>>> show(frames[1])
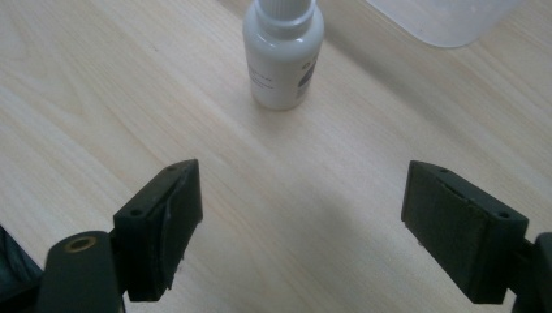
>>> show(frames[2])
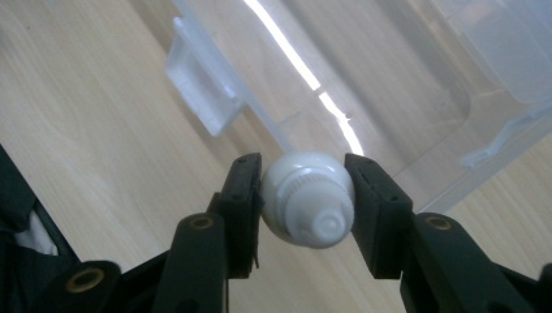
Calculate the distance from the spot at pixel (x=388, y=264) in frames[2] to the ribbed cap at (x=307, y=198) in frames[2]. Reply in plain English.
Straight-line distance, the spot at pixel (x=388, y=264) in frames[2] to the ribbed cap at (x=307, y=198) in frames[2]: 1.1 in.

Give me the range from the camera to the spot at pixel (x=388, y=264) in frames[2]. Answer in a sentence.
The estimated depth of the spot at pixel (x=388, y=264) in frames[2] from the camera is 3.0 in.

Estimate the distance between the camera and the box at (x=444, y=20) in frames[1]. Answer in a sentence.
The distance between the camera and the box at (x=444, y=20) in frames[1] comes out to 6.2 in.

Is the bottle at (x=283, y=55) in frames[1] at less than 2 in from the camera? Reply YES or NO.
NO

